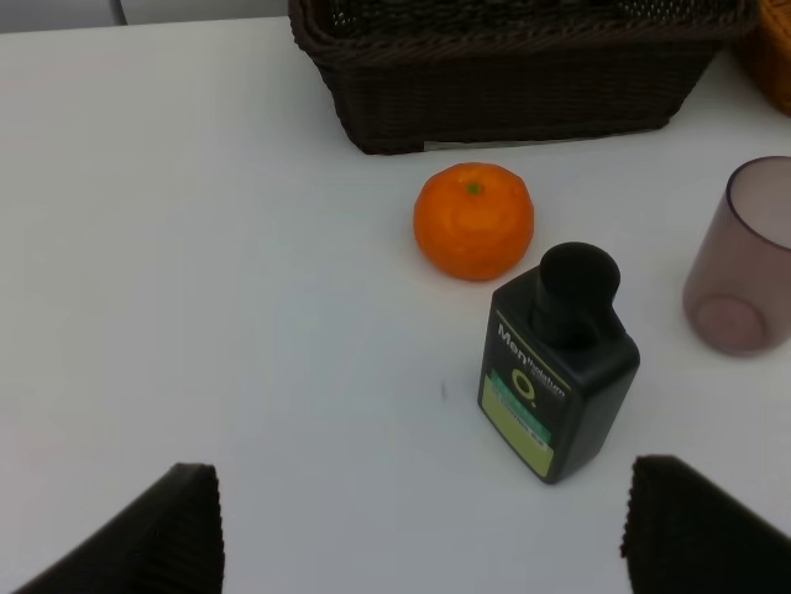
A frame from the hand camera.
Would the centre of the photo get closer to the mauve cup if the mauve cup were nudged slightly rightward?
no
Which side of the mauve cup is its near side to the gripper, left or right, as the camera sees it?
left
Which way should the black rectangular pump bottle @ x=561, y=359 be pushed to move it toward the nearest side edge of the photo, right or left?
right
